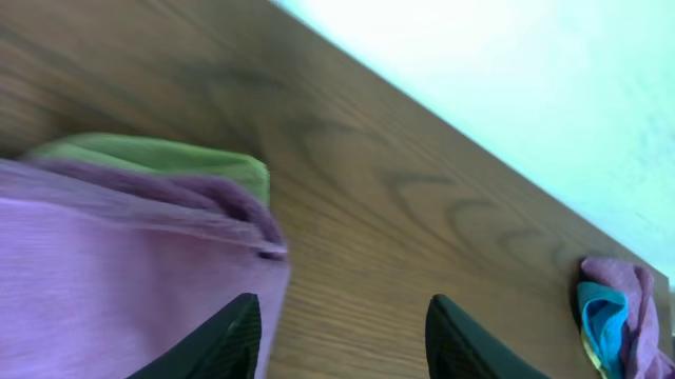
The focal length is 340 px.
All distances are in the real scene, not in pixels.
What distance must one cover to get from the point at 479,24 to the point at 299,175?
20.7 cm

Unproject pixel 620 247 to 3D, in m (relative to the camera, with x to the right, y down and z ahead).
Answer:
(0.548, 0.113, 0.663)

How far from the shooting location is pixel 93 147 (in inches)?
7.88

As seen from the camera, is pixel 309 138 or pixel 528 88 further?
pixel 528 88

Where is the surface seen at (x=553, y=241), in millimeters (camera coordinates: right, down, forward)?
(321, 78, 513)

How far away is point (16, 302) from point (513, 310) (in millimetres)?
472

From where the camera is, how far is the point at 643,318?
1.702ft

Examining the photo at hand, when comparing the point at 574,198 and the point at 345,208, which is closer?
the point at 345,208

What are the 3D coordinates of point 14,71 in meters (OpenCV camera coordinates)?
(-0.182, -0.066, 0.189)

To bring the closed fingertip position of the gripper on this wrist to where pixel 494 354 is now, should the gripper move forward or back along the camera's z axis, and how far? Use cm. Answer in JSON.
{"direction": "back", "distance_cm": 3.3}

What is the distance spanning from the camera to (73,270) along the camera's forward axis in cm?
17.5

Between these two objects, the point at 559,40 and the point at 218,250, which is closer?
the point at 218,250

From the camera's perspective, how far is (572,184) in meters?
0.516

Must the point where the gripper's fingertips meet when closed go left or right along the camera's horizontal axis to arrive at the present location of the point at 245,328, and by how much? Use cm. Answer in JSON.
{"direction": "left", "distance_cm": 2.2}

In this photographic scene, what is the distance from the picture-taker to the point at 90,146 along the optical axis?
20.0 cm

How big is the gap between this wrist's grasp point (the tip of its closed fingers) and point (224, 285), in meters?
0.143

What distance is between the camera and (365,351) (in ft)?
0.978

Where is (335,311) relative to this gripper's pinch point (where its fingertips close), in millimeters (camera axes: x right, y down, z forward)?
(-3, 68, 191)

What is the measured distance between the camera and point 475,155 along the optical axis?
42.7cm

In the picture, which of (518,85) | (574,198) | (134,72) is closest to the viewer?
(134,72)

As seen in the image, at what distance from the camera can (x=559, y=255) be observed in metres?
0.518

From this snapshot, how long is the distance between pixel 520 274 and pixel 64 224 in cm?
48.0

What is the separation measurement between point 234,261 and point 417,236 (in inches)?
7.72

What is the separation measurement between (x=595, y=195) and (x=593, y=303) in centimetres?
16.7

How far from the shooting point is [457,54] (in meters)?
0.331

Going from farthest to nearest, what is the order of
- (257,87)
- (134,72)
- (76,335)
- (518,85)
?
(518,85)
(257,87)
(134,72)
(76,335)

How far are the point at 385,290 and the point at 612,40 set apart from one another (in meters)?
0.299
